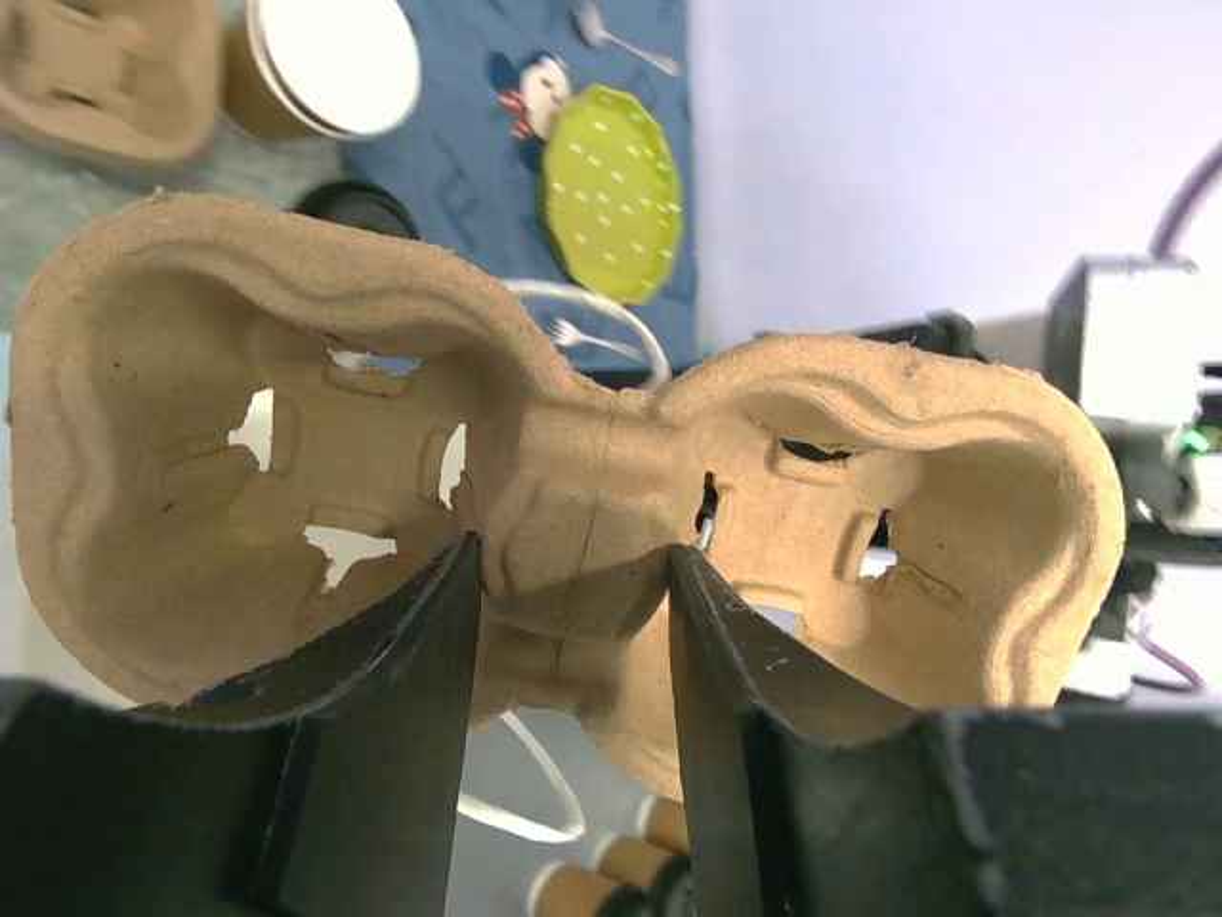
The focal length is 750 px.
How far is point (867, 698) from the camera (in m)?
0.07
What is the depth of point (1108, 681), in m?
0.45
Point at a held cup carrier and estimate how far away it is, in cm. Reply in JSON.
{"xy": [573, 440], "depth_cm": 13.9}
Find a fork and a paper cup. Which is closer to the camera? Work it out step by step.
Fork: at (583, 339), depth ≈ 69.9 cm
Paper cup: at (329, 58), depth ≈ 38.8 cm
Comparison: 38.8 < 69.9
Closer: paper cup
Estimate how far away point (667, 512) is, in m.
0.14
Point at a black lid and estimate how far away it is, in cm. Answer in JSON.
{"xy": [354, 201], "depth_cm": 41.1}
